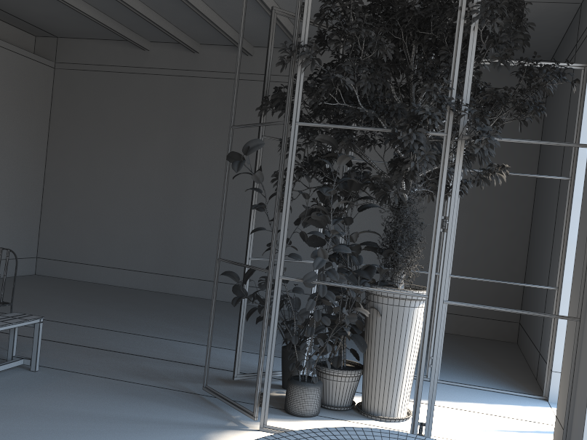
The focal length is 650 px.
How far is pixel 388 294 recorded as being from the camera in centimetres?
515

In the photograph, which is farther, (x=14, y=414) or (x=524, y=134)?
(x=524, y=134)

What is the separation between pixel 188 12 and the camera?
30.8 ft

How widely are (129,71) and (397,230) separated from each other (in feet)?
25.2

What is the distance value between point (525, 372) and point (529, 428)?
8.03 feet

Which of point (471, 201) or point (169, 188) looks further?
point (169, 188)

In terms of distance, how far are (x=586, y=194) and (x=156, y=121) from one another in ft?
27.1

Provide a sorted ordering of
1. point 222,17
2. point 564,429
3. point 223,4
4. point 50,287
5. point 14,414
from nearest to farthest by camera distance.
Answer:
point 564,429, point 14,414, point 223,4, point 222,17, point 50,287

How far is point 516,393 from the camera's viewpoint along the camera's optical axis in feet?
21.4

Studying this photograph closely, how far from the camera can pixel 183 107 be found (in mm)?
11224

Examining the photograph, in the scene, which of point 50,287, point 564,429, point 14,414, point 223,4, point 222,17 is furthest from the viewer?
point 50,287

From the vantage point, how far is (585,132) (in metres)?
6.34

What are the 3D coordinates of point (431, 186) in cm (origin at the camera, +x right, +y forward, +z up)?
(124, 574, 30)

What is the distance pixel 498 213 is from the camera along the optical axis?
32.4 ft

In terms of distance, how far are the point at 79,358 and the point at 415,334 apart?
10.7 feet

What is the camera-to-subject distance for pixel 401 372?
5.22 meters

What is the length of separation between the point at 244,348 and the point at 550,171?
447 cm

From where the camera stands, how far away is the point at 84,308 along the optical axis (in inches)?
353

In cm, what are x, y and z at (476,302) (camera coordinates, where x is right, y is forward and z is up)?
(284, 995, -128)

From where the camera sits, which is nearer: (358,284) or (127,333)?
(358,284)

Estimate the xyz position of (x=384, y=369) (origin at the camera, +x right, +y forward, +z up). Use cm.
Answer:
(74, 521, -122)

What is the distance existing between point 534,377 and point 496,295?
8.33 ft

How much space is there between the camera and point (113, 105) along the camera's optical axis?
11.6 m
